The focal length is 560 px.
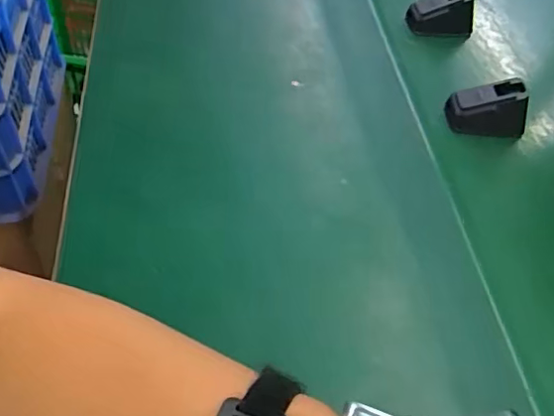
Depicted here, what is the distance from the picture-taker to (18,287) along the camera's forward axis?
286mm

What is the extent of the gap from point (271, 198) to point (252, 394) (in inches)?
7.98

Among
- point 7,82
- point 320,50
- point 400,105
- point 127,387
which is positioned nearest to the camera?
point 127,387

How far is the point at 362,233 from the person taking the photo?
420mm

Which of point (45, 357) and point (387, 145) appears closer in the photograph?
point (45, 357)

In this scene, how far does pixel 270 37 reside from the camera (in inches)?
22.48

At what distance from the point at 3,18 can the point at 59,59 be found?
30.3 centimetres

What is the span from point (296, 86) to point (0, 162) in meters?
0.43

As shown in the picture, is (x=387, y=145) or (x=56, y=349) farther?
(x=387, y=145)

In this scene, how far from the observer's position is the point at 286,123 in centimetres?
48.4

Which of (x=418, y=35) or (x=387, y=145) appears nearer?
(x=387, y=145)

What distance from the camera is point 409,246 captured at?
40.9 cm

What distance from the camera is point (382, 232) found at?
419 millimetres

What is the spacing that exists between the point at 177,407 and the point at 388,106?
1.040 ft

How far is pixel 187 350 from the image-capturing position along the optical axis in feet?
0.92

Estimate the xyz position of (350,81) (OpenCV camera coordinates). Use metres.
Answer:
(0.067, -0.115, 0.508)

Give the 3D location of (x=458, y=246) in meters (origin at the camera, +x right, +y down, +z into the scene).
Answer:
(0.130, 0.028, 0.400)

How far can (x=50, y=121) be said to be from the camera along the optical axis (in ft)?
3.12

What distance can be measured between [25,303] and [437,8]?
0.50 meters

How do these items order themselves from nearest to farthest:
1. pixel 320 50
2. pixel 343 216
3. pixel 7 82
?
pixel 343 216, pixel 320 50, pixel 7 82

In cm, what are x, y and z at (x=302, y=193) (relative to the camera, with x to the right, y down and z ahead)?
(2.1, -1.2, 44.2)

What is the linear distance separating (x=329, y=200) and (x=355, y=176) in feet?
0.10

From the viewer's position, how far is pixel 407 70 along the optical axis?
1.807 ft
